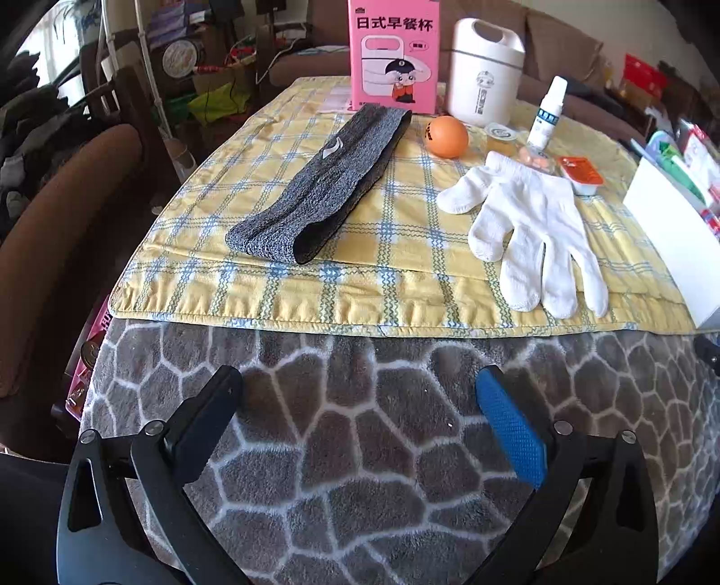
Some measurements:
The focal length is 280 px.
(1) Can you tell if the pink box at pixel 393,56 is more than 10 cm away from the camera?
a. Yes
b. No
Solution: a
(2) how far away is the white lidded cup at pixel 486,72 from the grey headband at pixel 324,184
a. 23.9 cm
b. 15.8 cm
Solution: a
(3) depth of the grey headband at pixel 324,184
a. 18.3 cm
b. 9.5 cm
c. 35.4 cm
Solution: a
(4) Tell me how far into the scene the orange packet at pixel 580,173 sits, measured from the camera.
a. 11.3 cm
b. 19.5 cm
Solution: b
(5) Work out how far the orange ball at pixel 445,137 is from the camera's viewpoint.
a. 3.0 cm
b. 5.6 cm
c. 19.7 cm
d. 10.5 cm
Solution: c
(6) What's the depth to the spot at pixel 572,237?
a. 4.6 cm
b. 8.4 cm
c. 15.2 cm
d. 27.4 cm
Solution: c
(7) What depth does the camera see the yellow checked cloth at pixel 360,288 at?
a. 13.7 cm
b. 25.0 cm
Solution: a
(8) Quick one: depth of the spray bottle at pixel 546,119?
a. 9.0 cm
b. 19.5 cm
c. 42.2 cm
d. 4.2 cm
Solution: b
